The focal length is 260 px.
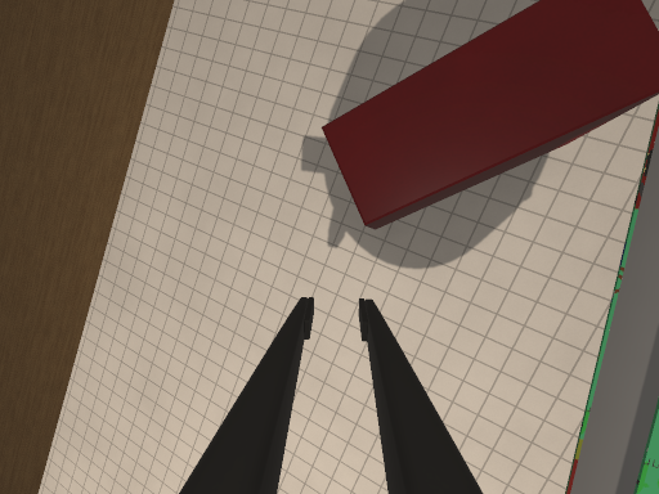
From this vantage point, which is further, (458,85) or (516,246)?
(516,246)

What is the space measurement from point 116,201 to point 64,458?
1.283m

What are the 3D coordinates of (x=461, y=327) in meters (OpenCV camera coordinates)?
(0.074, 0.045, 0.143)

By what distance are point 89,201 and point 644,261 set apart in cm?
171.9

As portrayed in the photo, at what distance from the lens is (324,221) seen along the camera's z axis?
0.161m

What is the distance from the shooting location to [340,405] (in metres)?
0.162

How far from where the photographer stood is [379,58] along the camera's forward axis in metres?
0.149

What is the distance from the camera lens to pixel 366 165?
0.322ft

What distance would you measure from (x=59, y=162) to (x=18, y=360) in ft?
3.624

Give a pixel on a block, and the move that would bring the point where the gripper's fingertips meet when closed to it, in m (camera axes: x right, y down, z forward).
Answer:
(496, 104), offset (0.053, -0.075, -0.032)

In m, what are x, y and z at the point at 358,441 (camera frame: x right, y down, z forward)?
(0.018, 0.122, 0.160)

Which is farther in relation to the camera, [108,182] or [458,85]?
[108,182]

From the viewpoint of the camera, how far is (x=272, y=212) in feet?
0.556

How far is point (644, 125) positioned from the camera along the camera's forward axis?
121mm

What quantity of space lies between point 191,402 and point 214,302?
7.9 centimetres

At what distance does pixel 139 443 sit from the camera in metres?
0.205

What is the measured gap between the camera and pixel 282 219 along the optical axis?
0.168 metres

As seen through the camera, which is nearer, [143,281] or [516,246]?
[516,246]
